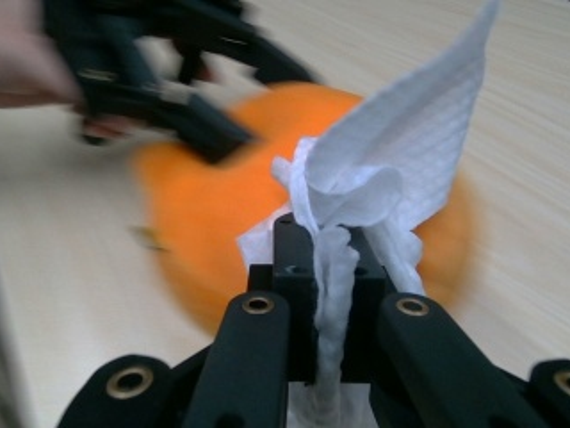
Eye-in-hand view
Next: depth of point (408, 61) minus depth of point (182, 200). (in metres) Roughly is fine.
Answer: 0.22
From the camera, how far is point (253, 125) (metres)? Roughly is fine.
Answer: 0.16
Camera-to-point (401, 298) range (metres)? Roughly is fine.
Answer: 0.07
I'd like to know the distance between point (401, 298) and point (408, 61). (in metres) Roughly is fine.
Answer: 0.34
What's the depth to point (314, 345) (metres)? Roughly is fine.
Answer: 0.08
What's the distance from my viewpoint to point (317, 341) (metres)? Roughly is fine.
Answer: 0.08
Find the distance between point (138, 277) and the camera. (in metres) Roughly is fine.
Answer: 0.21
